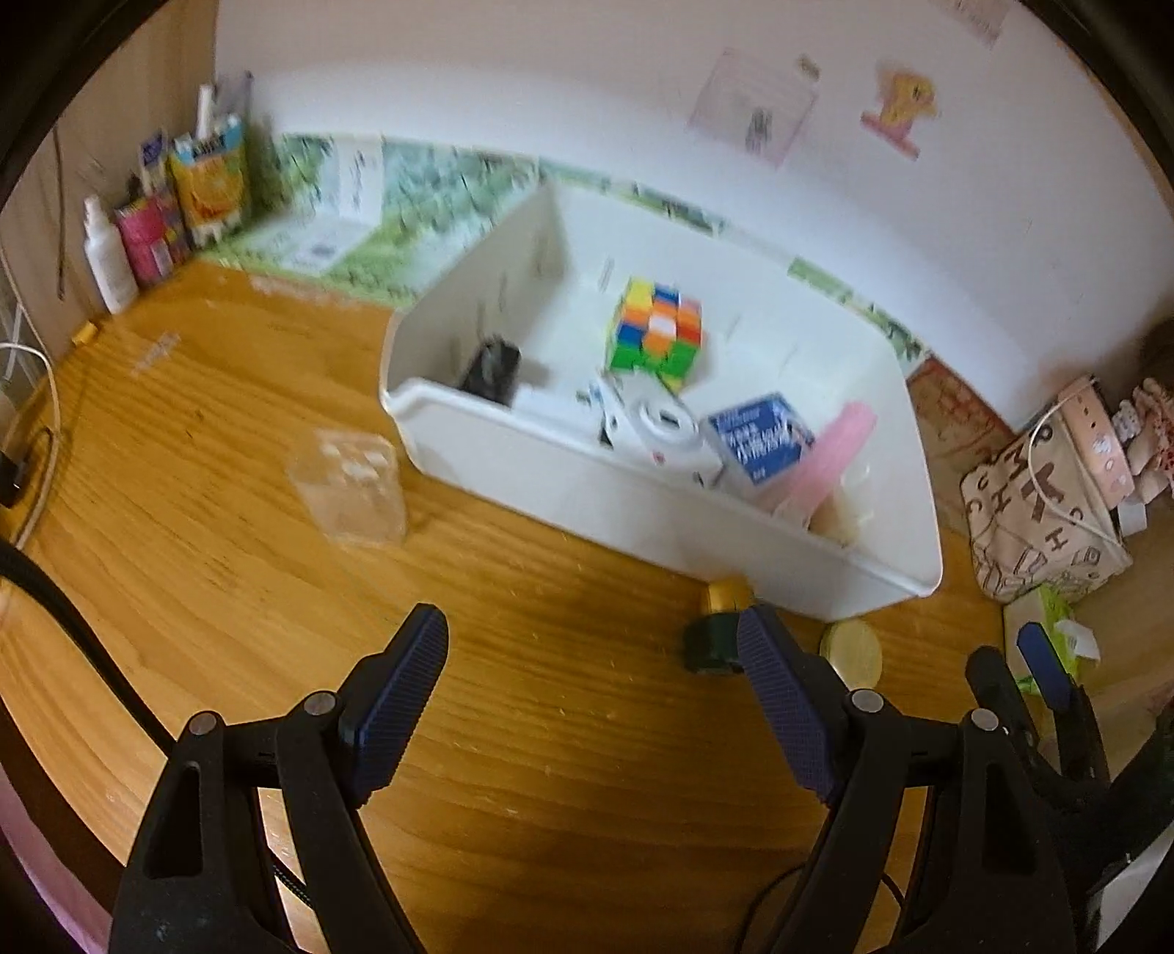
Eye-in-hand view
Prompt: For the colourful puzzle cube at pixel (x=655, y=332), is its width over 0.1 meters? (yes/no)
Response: No.

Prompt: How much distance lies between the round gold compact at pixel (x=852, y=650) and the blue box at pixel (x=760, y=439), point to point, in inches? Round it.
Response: Estimated: 6 inches.

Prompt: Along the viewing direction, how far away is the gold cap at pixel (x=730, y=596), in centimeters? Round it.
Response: Somewhere near 22 centimeters.

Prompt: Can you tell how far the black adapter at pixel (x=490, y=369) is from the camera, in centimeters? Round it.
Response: Maybe 24 centimeters.

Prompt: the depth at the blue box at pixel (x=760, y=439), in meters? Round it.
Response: Depth: 0.27 meters.

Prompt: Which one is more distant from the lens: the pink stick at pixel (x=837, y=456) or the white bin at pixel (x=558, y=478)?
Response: The pink stick sits farther back.

